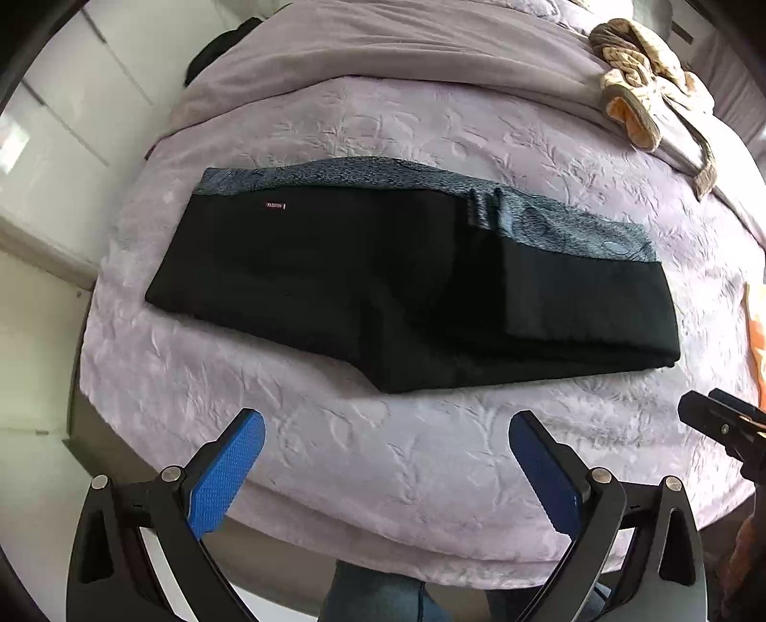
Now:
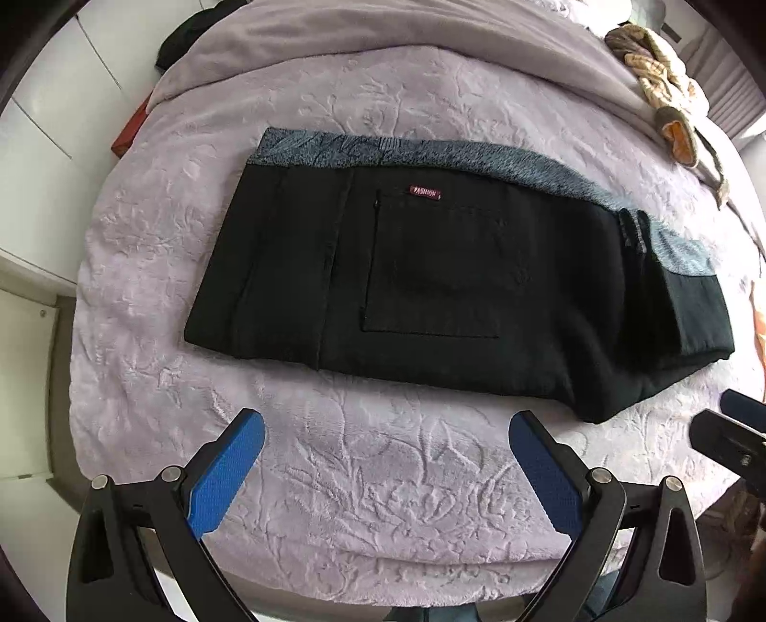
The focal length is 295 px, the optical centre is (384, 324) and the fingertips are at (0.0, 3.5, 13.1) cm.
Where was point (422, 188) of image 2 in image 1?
[272, 203]
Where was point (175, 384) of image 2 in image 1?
[137, 326]
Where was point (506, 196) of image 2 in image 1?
[335, 198]
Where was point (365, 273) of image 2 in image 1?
[231, 260]
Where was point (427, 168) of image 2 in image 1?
[281, 187]
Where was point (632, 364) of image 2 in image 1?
[454, 345]
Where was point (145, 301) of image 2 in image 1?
[132, 277]
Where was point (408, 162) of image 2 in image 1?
[268, 185]
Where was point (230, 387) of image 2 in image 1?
[161, 329]
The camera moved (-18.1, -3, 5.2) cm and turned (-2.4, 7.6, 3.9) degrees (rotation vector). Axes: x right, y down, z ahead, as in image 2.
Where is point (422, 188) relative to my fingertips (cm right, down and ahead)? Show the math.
In image 1: (272, 203)
Lens distortion: too large to triangulate
Estimated depth ≈ 19.2 cm
Right of the camera ≈ 2.6 cm
Down from the camera ≈ -9.7 cm
From the fingertips = (right, down, depth) - fingertips = (2.6, -9.7, 19.2) - (0.0, 3.5, 13.1) = (2.6, -13.2, 6.1) cm
Between the fingers? no
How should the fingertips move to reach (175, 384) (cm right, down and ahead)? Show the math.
In image 1: (137, 326)
Lens distortion: too large to triangulate
Estimated depth ≈ 17.3 cm
Right of the camera ≈ -15.3 cm
Down from the camera ≈ 4.4 cm
From the fingertips = (right, down, depth) - fingertips = (-15.3, 4.4, 17.3) - (0.0, 3.5, 13.1) = (-15.3, 0.9, 4.2) cm
Between the fingers? no
